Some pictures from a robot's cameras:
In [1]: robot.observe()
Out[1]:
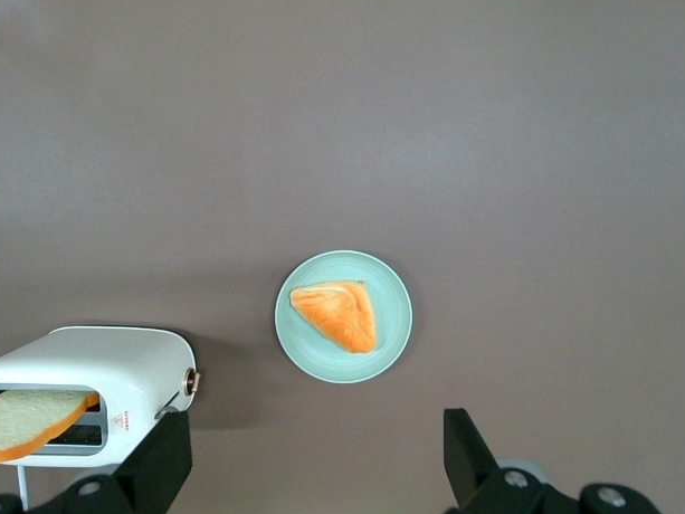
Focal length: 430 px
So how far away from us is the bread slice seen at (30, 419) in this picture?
471 millimeters

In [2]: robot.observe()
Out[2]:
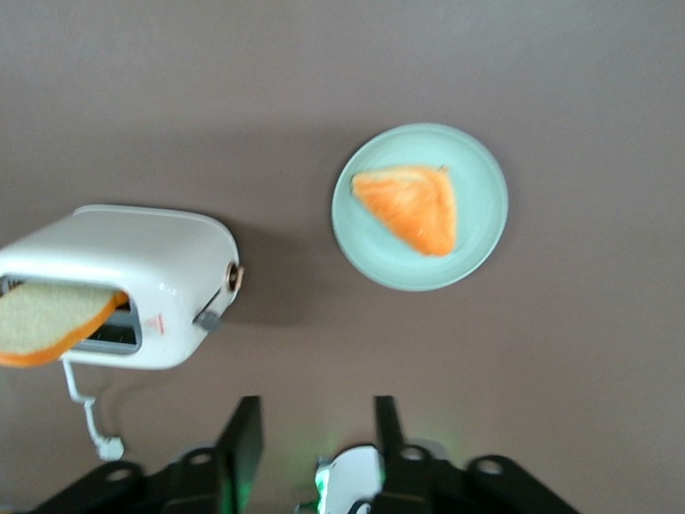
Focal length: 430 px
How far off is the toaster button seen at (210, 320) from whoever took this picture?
442 millimeters

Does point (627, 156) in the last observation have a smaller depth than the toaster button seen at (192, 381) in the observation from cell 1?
yes

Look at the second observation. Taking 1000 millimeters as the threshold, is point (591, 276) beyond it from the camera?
no

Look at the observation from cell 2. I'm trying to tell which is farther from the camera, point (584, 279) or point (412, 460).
point (584, 279)

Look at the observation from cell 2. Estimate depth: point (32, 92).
517 millimeters

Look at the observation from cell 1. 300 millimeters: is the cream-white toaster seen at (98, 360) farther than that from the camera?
yes

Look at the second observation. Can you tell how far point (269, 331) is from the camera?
620 millimeters

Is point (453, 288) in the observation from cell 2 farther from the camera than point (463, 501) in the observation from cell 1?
yes

